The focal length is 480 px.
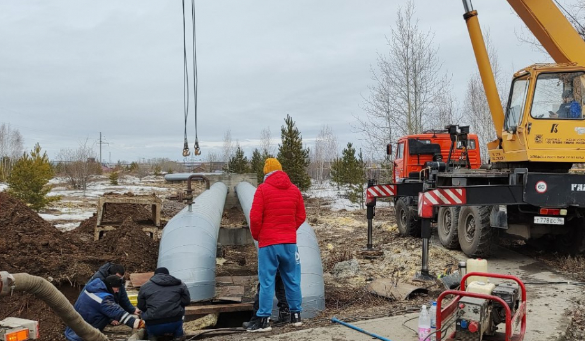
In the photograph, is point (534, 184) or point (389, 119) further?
point (389, 119)

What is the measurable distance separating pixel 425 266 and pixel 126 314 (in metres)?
4.47

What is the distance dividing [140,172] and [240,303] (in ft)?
200

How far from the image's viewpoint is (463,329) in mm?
4092

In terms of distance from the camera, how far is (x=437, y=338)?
4.18m

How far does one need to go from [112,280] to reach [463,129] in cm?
805

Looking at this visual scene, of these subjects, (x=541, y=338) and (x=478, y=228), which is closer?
(x=541, y=338)

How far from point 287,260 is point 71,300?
4593mm

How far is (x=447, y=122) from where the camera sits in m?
33.6

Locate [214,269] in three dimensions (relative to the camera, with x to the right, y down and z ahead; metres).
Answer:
(-1.13, 1.44, 7.12)

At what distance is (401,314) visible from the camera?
5370mm

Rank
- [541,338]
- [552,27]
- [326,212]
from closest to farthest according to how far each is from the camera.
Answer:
[541,338]
[552,27]
[326,212]

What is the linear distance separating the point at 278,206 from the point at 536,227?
17.0 feet

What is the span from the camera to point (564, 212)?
285 inches

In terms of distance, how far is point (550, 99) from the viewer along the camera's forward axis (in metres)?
7.45

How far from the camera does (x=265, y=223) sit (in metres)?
5.59

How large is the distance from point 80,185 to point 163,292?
36.1 metres

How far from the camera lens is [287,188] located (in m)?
5.67

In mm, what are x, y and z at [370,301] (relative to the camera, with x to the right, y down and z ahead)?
(1112, 1853, 6787)

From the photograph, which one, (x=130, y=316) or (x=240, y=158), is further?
(x=240, y=158)

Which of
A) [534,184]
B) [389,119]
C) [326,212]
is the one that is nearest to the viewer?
[534,184]

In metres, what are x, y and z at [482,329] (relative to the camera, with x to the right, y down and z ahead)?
(1.62, 1.36, 4.02)

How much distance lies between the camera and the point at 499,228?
7905 millimetres
